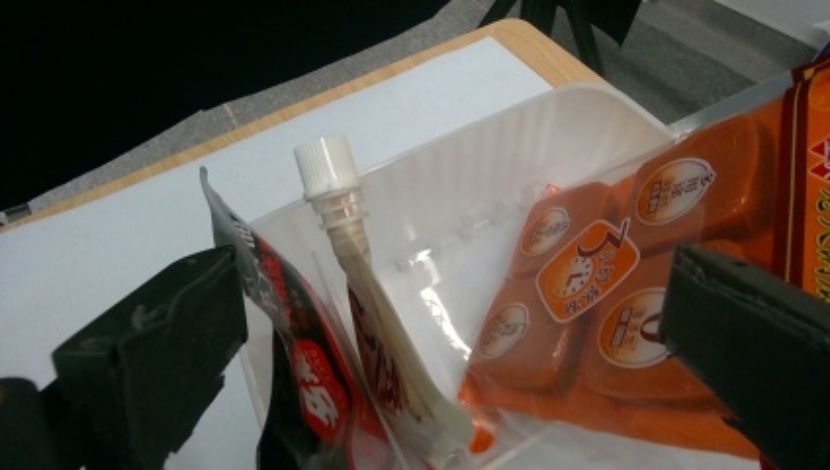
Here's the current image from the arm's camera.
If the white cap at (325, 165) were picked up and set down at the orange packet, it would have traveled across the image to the right.
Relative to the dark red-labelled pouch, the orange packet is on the right in the image.
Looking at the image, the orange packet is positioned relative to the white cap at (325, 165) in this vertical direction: down.
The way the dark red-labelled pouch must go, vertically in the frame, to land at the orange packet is up.
